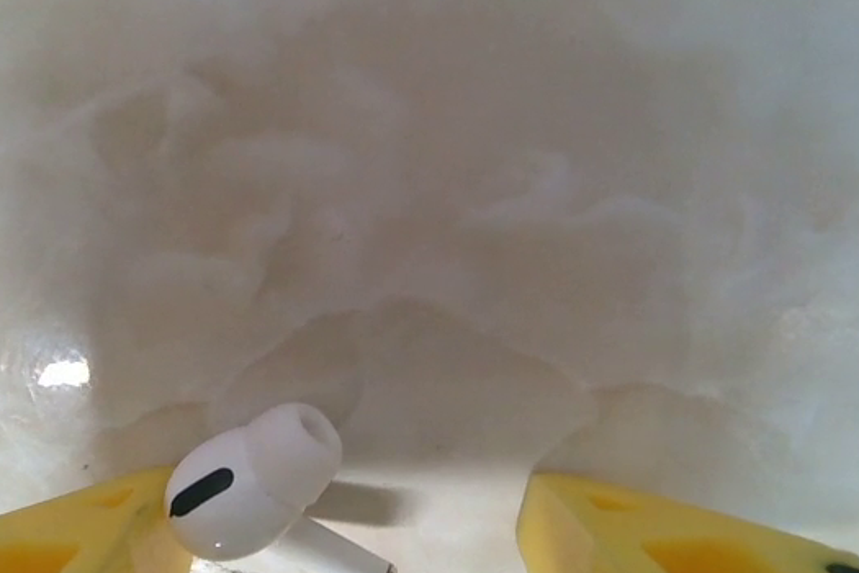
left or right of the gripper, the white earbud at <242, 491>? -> Aligning the TCP with the white earbud at <242, 491> requires a shift to the left.
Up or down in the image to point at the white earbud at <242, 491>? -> For the jaws to point directly at the white earbud at <242, 491>, the camera frame direction is up.
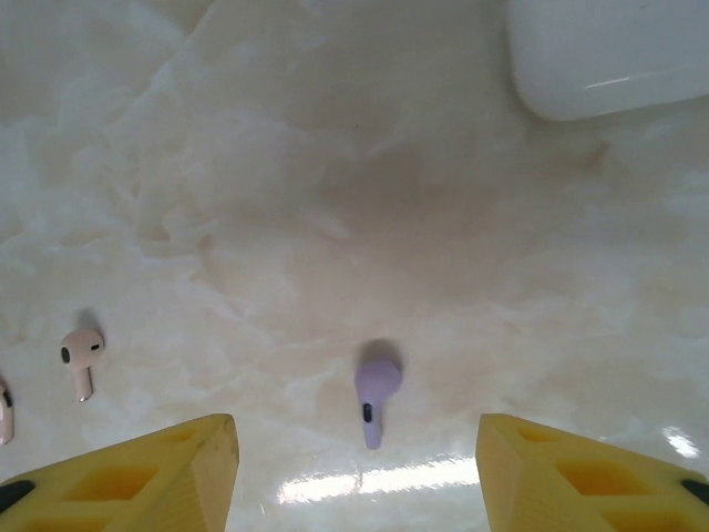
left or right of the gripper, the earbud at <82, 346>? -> Aligning the TCP with the earbud at <82, 346> requires a shift to the left.
